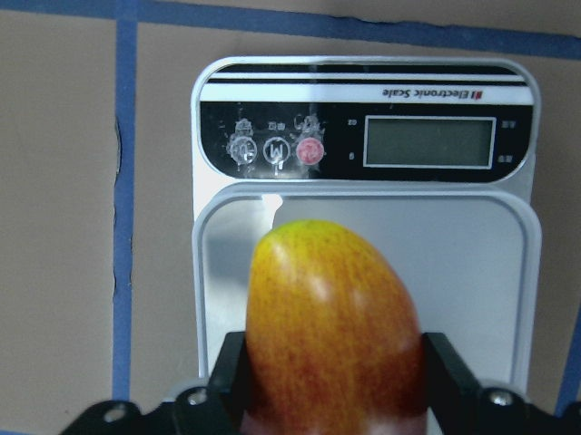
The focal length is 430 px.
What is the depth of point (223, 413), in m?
0.10
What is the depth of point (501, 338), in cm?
19.7
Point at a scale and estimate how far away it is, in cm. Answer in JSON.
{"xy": [408, 151], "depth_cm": 18.3}
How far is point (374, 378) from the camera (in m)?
0.13
